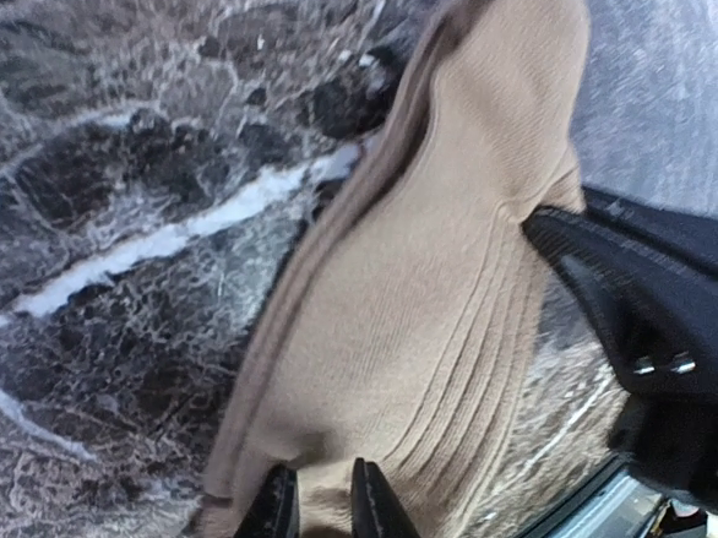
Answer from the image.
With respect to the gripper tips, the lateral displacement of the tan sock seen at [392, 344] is 0.018 metres right.
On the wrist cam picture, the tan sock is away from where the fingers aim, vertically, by 0.022 metres up.
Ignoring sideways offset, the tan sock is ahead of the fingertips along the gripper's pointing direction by 0.027 metres.
